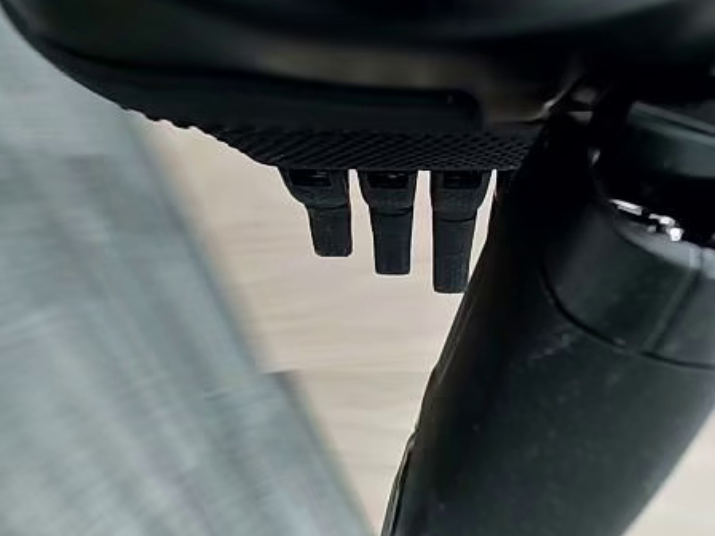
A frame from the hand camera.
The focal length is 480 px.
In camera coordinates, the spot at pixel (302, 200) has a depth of 0.144 m.
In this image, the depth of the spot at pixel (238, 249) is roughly 0.669 m.
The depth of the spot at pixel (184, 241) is 0.678 m.
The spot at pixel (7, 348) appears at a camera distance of 0.560 m.
